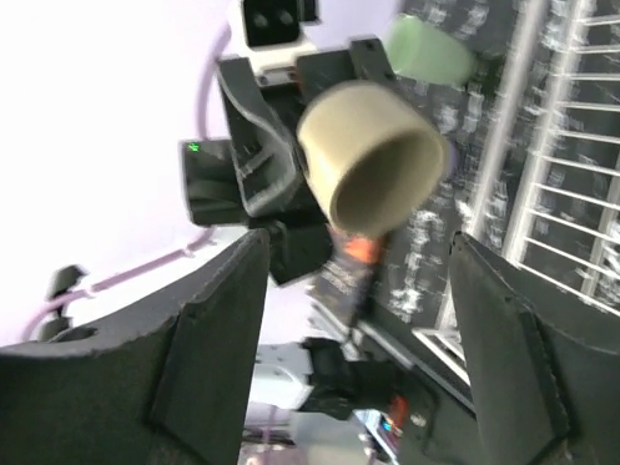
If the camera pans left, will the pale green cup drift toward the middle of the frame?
no
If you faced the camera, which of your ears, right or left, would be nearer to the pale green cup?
left
